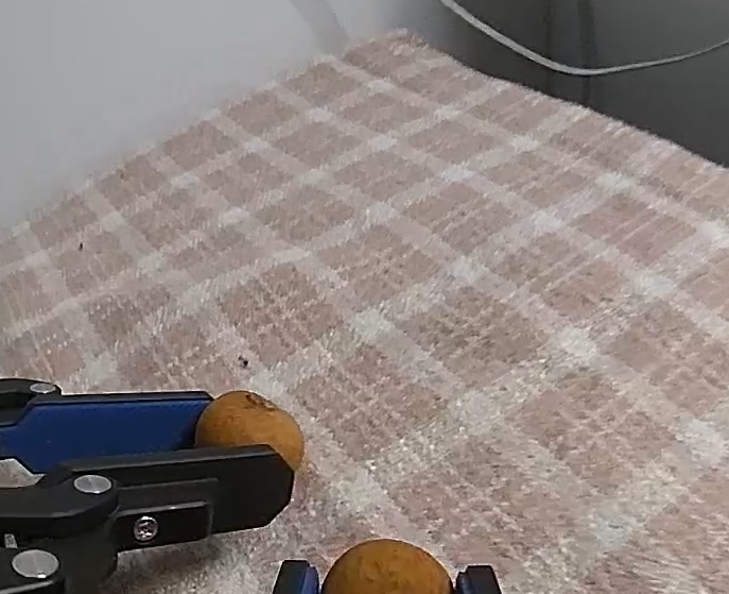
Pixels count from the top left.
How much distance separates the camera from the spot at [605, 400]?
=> 6.6 inches
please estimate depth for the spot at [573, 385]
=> 6.8 inches
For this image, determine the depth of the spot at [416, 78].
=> 13.3 inches
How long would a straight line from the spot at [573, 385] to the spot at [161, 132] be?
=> 10.6 inches
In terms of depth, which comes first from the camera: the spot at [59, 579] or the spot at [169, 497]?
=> the spot at [59, 579]
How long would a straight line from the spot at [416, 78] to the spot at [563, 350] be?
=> 8.1 inches
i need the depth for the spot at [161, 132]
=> 13.6 inches
